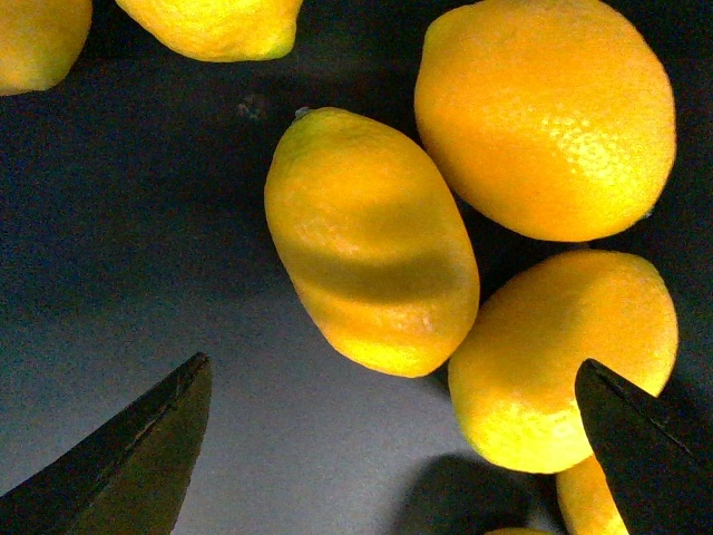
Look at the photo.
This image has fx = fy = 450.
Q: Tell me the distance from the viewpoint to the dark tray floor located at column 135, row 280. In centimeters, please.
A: 15.4
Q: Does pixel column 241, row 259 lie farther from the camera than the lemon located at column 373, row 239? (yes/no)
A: Yes
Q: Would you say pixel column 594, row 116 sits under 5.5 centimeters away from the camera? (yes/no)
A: No
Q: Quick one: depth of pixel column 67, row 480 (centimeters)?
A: 6.3
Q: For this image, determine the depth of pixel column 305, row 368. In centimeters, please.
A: 16.4
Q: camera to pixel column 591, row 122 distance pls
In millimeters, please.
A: 110
